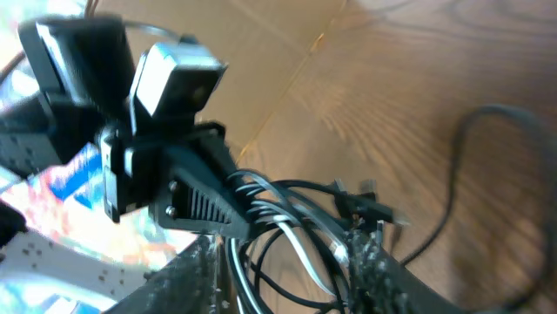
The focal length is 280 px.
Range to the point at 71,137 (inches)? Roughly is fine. It's about 10 inches away.
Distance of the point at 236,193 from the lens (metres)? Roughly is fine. The depth is 0.19 metres.
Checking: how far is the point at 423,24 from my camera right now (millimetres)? The depth is 447 millimetres.
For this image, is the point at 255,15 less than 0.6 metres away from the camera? No.
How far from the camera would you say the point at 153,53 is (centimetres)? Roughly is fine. Its depth is about 17 centimetres.
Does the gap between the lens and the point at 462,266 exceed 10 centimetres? Yes.
